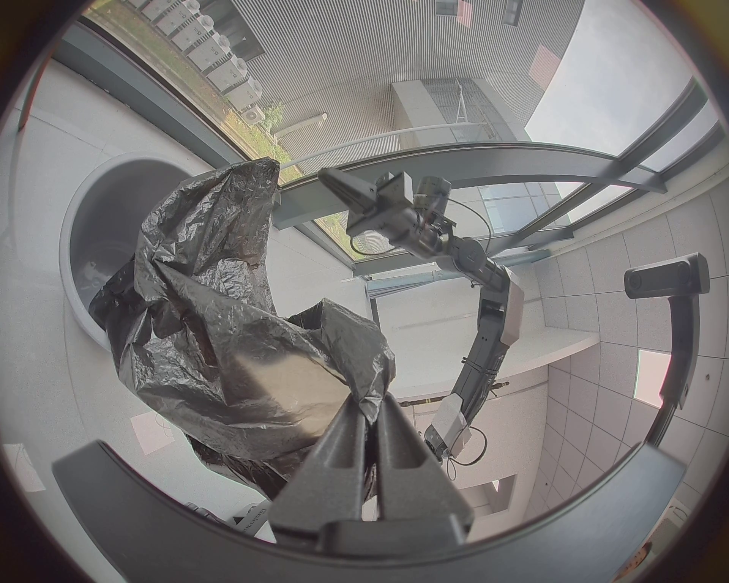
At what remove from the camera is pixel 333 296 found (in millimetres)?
1449
